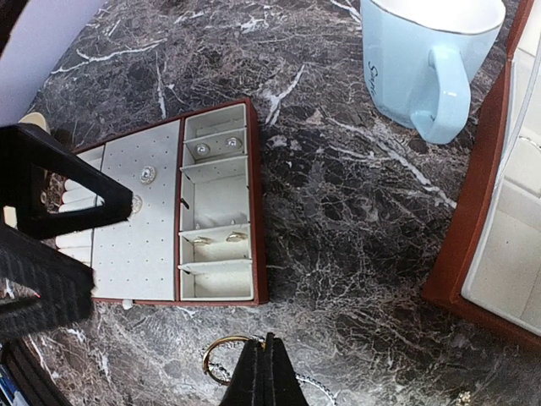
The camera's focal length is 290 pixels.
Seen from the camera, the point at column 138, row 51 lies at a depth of 32 centimeters.
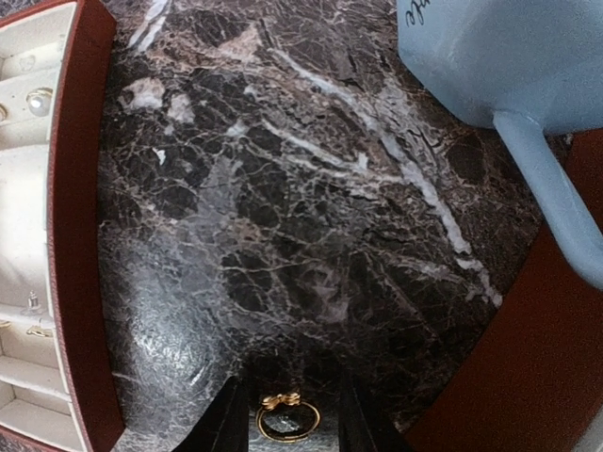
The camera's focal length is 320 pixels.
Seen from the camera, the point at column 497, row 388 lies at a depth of 8 centimeters.
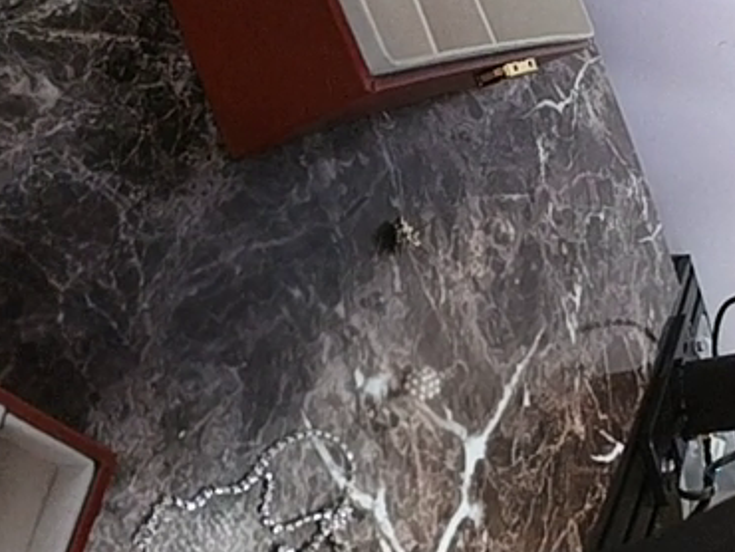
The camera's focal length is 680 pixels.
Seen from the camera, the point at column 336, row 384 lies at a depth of 23 centimeters.
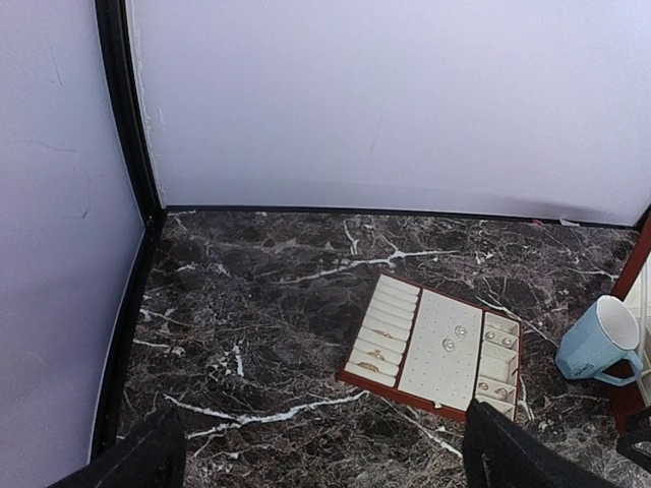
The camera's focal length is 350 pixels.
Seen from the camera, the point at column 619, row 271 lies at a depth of 53 centimeters.
